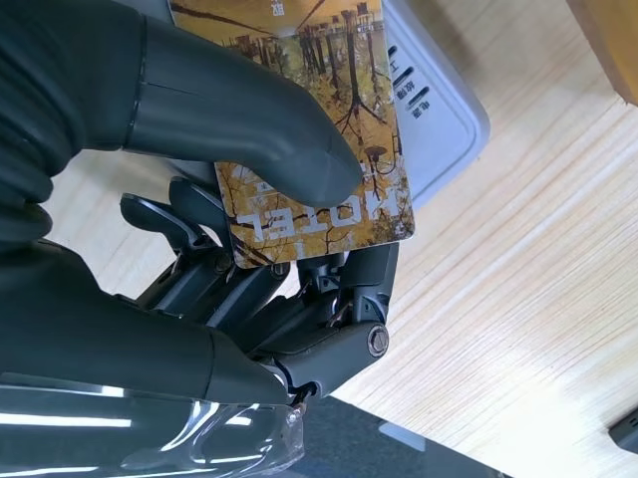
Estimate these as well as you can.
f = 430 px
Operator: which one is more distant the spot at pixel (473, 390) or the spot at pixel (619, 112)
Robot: spot at pixel (473, 390)
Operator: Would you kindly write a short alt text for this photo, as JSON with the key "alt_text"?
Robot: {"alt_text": "A robotic hand holds a card with a picture of trees above a pale wooden surface."}
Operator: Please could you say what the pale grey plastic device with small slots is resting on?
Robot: A light wooden surface.
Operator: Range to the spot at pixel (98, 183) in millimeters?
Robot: 183
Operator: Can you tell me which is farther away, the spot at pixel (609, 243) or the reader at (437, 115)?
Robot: spot at pixel (609, 243)
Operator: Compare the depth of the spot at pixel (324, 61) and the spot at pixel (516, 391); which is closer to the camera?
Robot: spot at pixel (324, 61)
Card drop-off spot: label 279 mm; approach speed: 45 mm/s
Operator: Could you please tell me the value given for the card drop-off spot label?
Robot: The card drop-off spot label is given as 279 mm.
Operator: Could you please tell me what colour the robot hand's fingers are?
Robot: The robot hand's fingers are black.
